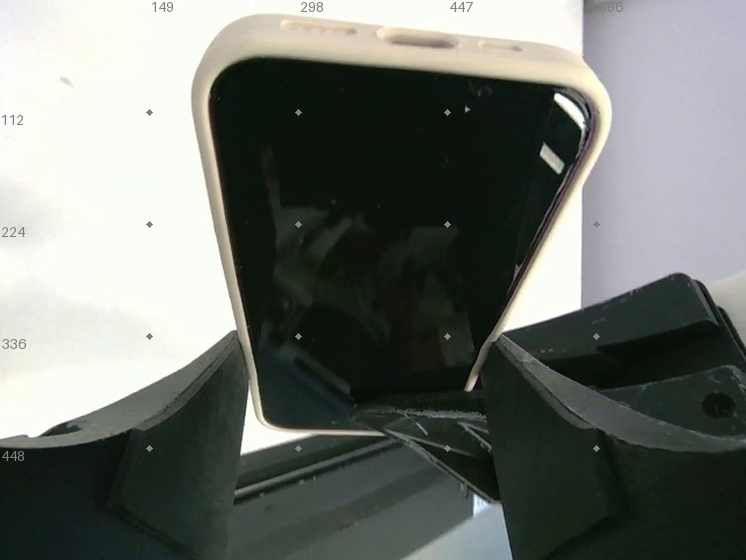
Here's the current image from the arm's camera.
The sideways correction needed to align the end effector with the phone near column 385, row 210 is 3 mm right.
